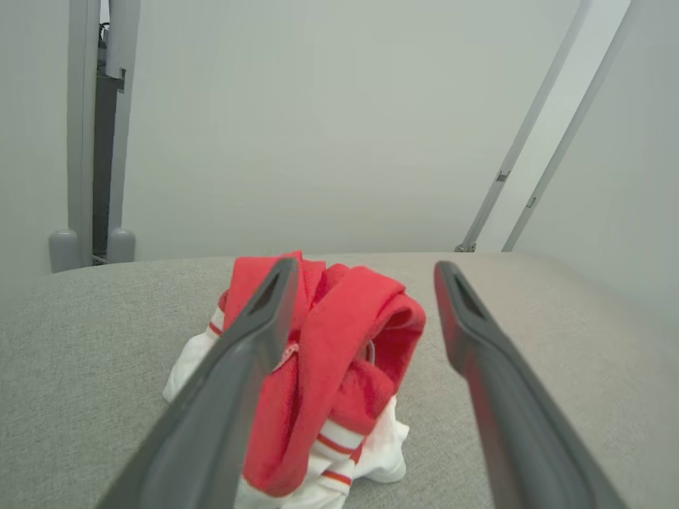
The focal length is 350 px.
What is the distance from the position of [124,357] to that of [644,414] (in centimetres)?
54.0

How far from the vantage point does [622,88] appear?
78.8 centimetres

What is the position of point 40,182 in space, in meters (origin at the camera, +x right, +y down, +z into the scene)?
(-0.429, -0.103, 0.516)

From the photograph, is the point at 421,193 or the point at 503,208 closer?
the point at 421,193

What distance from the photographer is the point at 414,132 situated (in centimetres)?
83.1

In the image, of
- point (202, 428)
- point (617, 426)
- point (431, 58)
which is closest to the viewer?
point (202, 428)

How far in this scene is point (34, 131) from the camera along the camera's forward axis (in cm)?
48.1

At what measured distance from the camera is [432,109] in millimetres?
822

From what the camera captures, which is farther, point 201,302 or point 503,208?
point 503,208

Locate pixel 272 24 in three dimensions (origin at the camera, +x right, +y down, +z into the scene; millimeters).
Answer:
(-108, -371, 557)

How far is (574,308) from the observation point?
575 mm

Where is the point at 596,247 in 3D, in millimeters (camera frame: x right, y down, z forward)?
(681, -18, 853)

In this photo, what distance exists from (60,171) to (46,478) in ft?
1.58

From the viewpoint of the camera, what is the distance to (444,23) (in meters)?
0.71

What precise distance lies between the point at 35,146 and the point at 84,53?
145 mm

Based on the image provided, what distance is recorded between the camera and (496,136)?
39.92 inches

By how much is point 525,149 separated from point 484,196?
196 millimetres

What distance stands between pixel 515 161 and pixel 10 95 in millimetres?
1218

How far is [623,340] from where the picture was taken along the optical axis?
1.674 feet

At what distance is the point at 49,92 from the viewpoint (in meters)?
0.47

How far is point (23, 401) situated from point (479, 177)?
112.3cm

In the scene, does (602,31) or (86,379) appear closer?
(86,379)

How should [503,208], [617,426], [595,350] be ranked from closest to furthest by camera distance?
[617,426]
[595,350]
[503,208]
